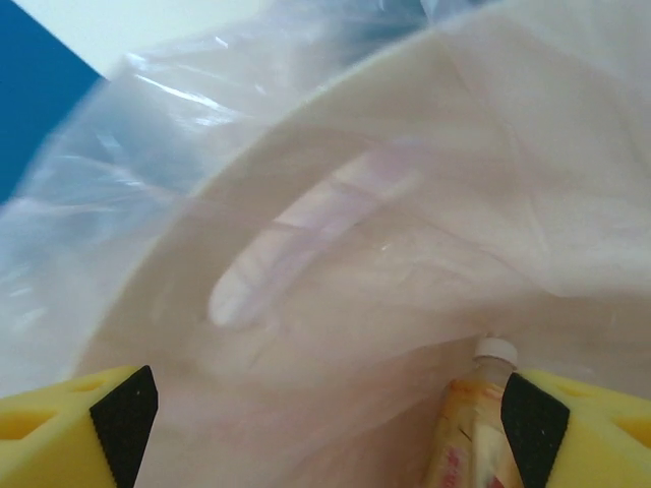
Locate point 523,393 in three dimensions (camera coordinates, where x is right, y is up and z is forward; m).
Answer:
(0.043, -0.032, 0.086)

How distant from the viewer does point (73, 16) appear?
7.40 inches

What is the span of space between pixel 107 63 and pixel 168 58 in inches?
1.28

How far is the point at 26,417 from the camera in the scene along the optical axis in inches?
2.81

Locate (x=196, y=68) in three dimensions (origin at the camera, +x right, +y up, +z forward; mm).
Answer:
(-69, 96, 217)

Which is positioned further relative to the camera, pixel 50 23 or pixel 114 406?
pixel 50 23

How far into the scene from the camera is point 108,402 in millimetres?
76

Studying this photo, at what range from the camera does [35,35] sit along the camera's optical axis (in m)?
0.193

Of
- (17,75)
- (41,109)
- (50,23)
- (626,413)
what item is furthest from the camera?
(41,109)

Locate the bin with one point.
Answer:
(336, 255)

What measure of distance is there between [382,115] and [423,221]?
57mm

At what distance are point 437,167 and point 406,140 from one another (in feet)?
0.061

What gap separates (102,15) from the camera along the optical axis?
189mm

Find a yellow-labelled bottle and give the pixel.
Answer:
(473, 438)

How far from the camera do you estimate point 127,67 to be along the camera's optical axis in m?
0.216

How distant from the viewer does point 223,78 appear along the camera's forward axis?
0.219 metres

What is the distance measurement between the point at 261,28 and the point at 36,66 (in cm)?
12.1

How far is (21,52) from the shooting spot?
200 millimetres

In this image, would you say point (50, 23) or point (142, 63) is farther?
point (142, 63)
